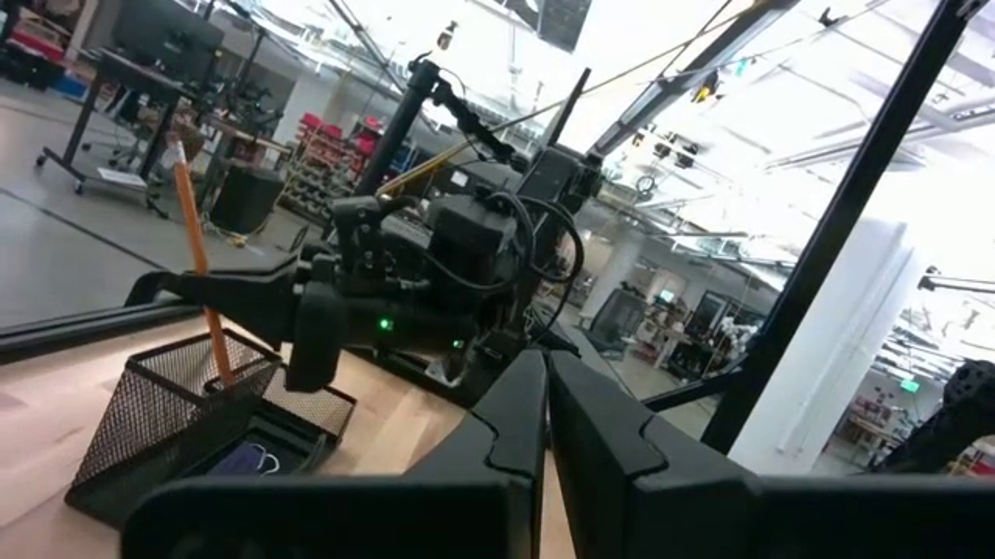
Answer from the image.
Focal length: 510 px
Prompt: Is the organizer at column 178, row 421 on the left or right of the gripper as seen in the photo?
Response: Looks like left.

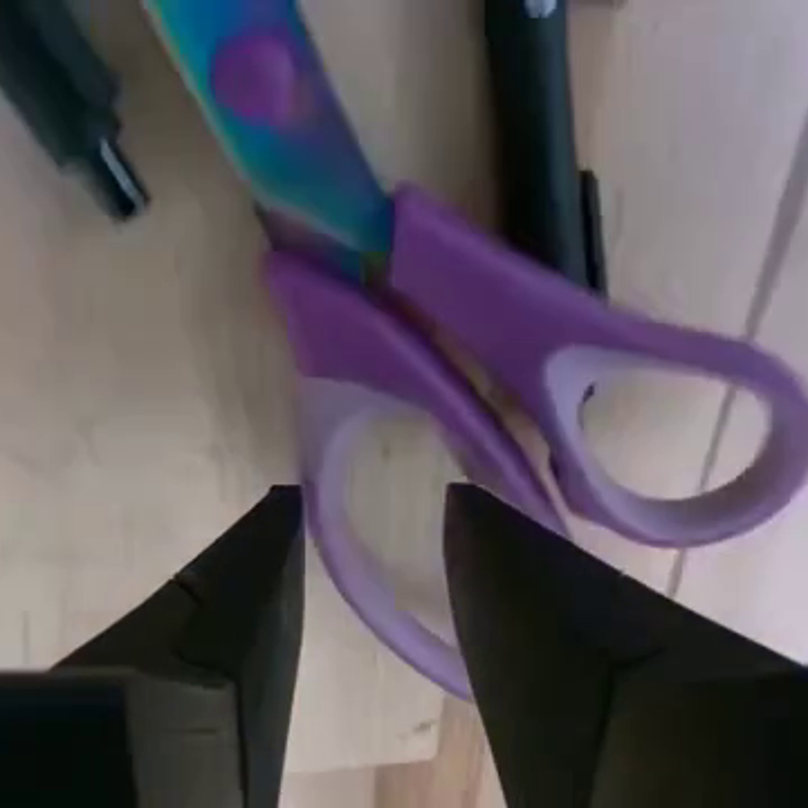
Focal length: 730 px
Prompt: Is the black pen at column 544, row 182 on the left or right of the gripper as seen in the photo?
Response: Looks like right.

